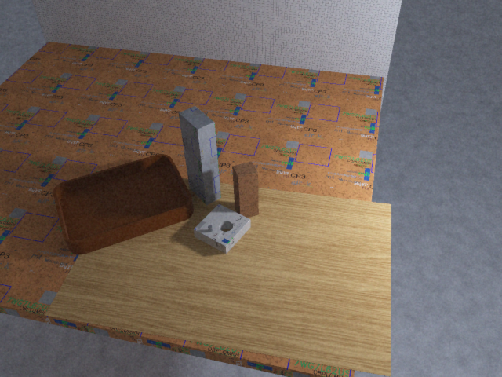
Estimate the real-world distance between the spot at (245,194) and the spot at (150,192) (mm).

260 mm

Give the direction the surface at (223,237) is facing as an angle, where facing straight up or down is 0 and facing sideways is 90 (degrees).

0°

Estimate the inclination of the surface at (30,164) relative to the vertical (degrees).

90°

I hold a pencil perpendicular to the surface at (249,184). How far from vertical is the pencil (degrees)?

90°

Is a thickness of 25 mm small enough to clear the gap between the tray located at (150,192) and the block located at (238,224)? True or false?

True

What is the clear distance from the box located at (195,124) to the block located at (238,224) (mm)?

35 mm

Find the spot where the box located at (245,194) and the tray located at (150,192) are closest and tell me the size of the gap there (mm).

97 mm

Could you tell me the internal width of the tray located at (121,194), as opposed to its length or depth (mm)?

196 mm

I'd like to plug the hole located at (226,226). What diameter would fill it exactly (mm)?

31 mm

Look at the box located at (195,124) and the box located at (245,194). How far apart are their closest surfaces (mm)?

50 mm

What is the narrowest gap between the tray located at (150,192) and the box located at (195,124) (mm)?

15 mm

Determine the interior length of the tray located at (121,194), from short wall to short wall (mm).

277 mm

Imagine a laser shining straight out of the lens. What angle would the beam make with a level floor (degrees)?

44°

